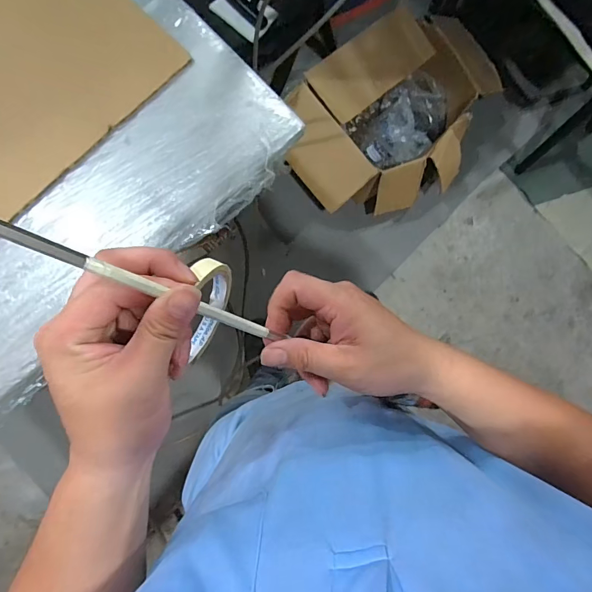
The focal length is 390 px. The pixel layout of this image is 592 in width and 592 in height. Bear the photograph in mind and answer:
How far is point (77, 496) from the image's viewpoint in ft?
0.78

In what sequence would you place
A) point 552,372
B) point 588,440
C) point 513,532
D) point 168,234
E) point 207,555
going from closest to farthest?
point 513,532, point 207,555, point 588,440, point 168,234, point 552,372

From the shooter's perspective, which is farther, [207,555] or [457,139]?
[457,139]

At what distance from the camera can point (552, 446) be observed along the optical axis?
28.4cm

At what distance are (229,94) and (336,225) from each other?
30.85 inches

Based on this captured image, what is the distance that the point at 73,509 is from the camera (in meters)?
0.24

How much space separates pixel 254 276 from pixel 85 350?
1.18 meters

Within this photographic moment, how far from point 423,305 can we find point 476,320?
188 millimetres

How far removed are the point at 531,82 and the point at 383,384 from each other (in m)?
1.69

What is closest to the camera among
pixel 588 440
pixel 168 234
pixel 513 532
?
pixel 513 532

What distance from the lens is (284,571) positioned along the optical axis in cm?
21.7

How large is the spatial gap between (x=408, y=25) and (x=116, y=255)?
4.403ft

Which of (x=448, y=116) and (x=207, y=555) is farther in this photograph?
(x=448, y=116)

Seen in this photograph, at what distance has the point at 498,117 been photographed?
1.40 metres

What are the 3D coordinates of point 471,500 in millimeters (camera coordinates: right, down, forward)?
(108, 126, 237)

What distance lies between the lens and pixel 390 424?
1.111 feet

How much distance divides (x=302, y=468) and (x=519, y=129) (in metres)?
1.60

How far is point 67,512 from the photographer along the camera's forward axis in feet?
0.81

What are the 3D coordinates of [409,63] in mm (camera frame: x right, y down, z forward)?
(371, -765, 1255)

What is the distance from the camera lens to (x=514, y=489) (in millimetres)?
251

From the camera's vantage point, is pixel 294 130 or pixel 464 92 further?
pixel 464 92

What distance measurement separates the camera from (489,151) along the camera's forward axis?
1.44 meters

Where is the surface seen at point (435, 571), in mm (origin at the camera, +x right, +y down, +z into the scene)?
(72, 142, 200)
